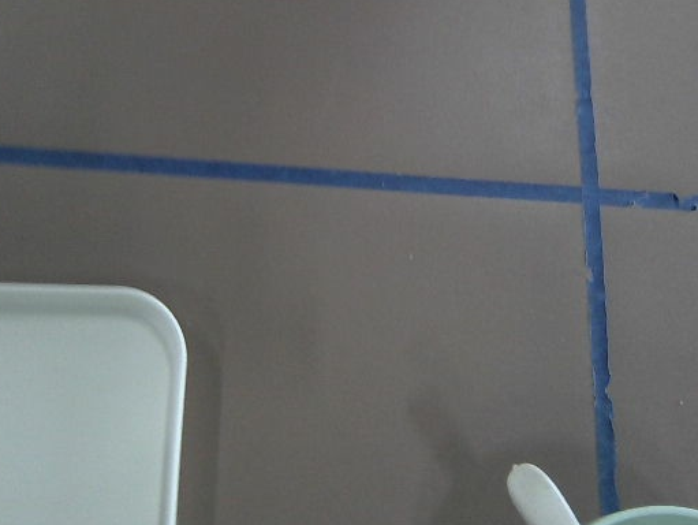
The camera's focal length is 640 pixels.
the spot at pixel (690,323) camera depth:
33 cm
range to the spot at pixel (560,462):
31 cm
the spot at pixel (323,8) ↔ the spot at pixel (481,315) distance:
20 cm
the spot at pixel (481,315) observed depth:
32 cm
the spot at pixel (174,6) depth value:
36 cm
